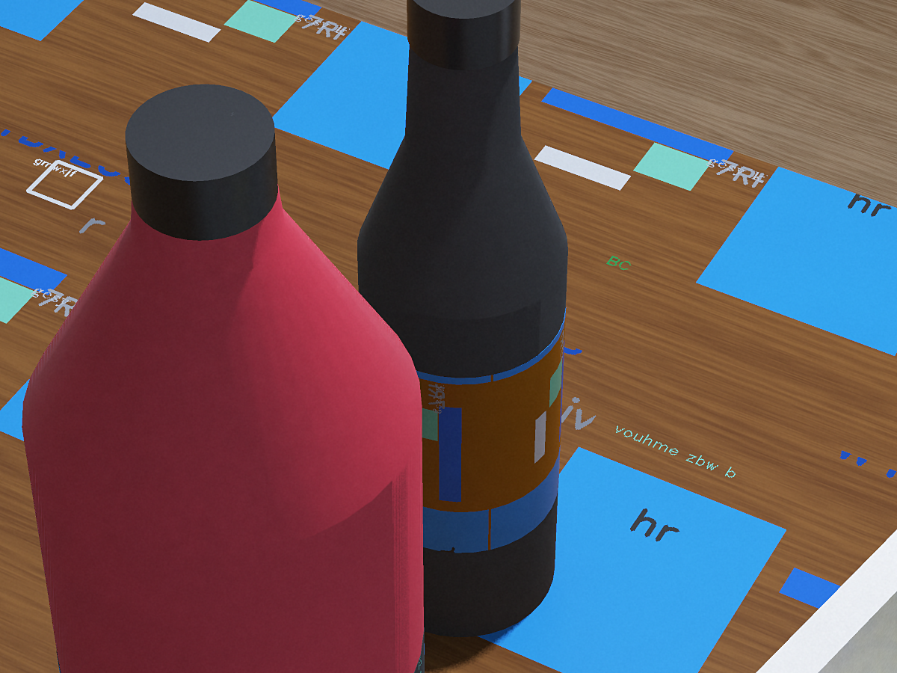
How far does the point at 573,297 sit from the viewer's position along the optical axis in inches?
38.25

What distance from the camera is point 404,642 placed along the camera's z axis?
2.102ft

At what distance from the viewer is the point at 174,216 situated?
553 millimetres

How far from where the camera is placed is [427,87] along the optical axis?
0.73m

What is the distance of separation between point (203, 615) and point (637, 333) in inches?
15.27

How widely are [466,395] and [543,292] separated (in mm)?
39

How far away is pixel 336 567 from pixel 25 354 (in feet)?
1.24

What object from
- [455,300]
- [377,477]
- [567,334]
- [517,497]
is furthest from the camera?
[567,334]

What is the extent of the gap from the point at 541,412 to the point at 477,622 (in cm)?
8.6

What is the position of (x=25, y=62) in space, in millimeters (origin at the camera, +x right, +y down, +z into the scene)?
(-163, -105, 1064)

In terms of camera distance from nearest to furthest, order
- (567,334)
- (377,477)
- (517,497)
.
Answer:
1. (377,477)
2. (517,497)
3. (567,334)

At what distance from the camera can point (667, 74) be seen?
226.6cm

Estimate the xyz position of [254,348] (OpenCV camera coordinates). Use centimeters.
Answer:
(-4.0, 0.2, 56.9)

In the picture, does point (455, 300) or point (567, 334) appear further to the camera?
point (567, 334)

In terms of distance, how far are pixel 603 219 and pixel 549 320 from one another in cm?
22.2

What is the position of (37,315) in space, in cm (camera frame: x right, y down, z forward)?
(-14.3, -0.7, 96.5)

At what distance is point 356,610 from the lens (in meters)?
0.61

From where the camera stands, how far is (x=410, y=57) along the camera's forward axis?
2.414ft

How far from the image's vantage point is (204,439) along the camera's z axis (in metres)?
0.57

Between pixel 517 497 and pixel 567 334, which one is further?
pixel 567 334

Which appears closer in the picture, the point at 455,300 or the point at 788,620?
the point at 455,300

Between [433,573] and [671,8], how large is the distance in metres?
1.54

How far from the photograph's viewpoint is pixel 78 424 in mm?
585
